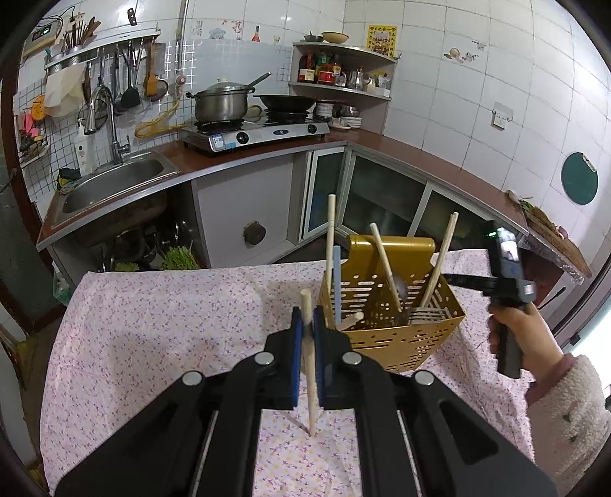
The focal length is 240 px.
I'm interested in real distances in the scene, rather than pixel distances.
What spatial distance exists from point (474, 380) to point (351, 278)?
27.9 cm

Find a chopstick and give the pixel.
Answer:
[308, 367]

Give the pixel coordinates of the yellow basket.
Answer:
(397,325)

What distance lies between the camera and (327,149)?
3.879ft

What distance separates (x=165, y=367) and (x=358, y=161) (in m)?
1.347

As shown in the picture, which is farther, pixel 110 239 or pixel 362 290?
pixel 110 239

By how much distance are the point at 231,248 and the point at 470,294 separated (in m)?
1.033

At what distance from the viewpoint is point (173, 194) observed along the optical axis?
87.0 cm

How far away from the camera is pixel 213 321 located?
0.311 meters

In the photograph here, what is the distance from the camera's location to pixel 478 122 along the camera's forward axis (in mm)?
1063

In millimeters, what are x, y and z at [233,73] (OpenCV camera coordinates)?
(-431, -1050, 1053)

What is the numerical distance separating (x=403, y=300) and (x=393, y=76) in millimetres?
1801

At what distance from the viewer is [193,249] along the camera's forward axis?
1.013m

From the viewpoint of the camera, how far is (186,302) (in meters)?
0.328

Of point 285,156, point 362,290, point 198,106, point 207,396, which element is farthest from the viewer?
point 285,156

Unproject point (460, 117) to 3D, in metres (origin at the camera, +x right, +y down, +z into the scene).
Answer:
(1.040, -0.899, 1.137)

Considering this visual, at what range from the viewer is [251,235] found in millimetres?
1195

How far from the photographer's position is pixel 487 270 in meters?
0.468

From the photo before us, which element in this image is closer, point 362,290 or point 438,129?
point 362,290
